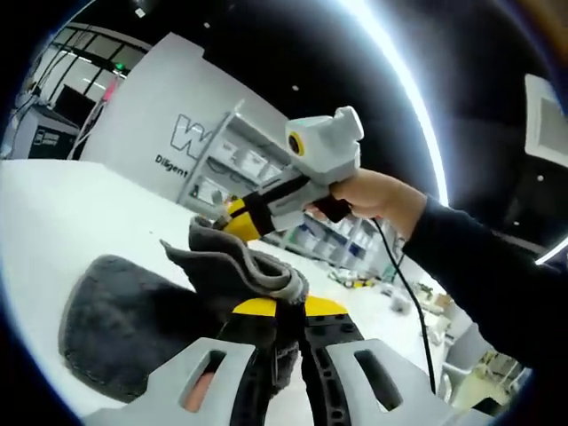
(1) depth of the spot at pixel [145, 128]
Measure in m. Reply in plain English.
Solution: It's 1.83m away.
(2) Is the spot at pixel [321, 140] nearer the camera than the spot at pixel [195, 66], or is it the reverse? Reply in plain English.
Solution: The closer one is the spot at pixel [321, 140].
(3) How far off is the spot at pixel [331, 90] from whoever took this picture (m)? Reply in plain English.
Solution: Close to 2.23m.
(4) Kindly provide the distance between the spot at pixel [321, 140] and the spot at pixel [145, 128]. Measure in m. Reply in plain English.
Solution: I'd say 2.77m.
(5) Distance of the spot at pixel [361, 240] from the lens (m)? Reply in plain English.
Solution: Somewhere near 4.19m.
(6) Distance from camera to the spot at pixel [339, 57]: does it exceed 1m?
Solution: Yep.
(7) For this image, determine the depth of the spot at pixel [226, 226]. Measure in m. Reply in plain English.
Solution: About 0.22m from the camera.
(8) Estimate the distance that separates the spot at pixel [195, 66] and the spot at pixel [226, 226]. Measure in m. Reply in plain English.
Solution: It comes to 3.10m.
